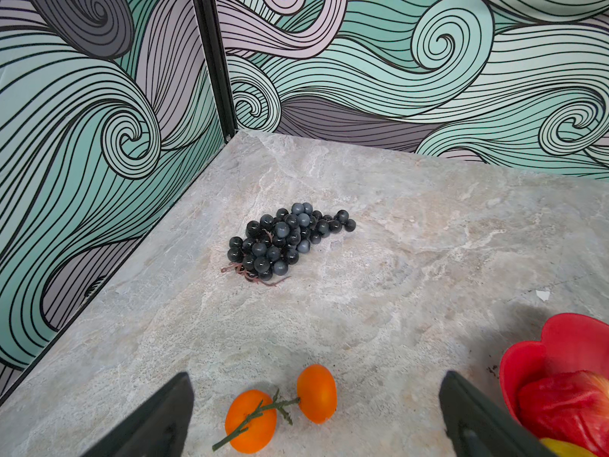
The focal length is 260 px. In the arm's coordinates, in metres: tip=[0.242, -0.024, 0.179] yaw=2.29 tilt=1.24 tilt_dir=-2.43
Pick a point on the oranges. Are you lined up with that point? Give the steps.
Oranges: at (254, 425)
Where the gripper would land if lowered vertically: (306, 451)
Error right in the image ≈ -0.043 m
Error up in the image ≈ 0.013 m
Image right, in the arm's axes = (cos(yaw), sin(yaw)) = (cos(2.29), sin(2.29)) = (-0.659, 0.752)
Image up, in the arm's axes = (-sin(yaw), cos(yaw)) = (-0.752, -0.659)
Move = error right × image right + error up × image up = -0.043 × (-0.659, 0.752) + 0.013 × (-0.752, -0.659) = (0.019, -0.041) m
Target = tip + move = (0.242, -0.024) + (0.019, -0.041) = (0.261, -0.065) m
Distance to move = √(0.019² + (-0.041)²) = 0.045 m
Lined up (within 0.02 m)? 0.045 ≥ 0.02, so no
